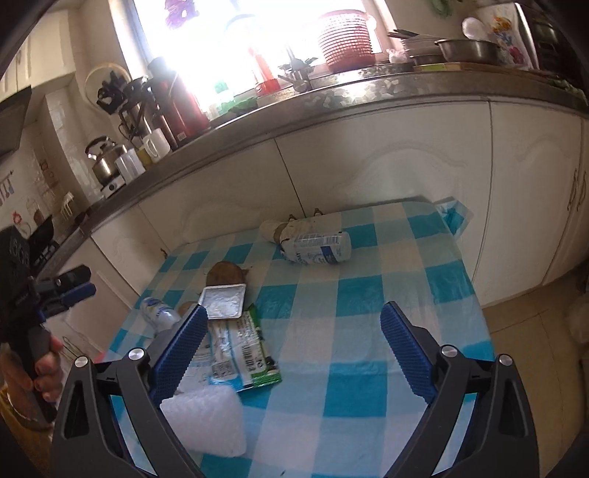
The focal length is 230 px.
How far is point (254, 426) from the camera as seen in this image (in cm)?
16.1

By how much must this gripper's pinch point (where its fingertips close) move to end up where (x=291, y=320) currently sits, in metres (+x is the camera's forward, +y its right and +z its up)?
(0.127, -0.006, -0.054)

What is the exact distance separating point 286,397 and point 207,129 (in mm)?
862

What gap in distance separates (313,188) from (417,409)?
1.201 ft

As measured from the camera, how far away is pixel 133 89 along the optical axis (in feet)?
1.923

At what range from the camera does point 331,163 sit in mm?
365

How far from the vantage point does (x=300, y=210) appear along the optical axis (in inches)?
17.13

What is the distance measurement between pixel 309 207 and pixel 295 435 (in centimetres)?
37.0

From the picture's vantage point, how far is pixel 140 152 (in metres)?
0.582

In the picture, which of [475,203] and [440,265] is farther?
[475,203]

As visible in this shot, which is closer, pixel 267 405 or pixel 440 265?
pixel 267 405

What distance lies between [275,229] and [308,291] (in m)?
0.135

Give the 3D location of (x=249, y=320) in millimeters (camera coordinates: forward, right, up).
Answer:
(261, -56, -93)

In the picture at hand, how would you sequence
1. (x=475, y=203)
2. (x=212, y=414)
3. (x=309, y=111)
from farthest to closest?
1. (x=475, y=203)
2. (x=309, y=111)
3. (x=212, y=414)

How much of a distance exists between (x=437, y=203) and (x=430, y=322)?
0.276 metres

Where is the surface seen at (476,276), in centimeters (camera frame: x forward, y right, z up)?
(47.4, 49.8, -9.1)

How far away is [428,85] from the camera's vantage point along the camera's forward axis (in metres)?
0.230

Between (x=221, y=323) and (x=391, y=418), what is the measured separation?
210mm

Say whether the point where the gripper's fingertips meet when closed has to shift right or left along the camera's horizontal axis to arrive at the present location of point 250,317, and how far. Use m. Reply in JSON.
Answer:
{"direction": "left", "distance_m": 0.056}

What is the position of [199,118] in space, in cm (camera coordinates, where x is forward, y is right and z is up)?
(69.8, -36.1, 46.9)

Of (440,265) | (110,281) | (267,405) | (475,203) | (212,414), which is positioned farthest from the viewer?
(110,281)

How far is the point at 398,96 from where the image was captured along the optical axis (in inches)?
10.03

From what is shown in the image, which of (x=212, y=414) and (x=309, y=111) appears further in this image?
(x=309, y=111)

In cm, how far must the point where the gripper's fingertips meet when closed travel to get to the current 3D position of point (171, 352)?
7.6

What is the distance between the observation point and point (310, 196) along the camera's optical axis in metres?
0.413

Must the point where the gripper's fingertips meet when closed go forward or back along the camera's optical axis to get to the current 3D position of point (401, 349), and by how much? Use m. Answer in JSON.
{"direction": "back", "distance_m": 0.043}

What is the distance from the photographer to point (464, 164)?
0.311 metres
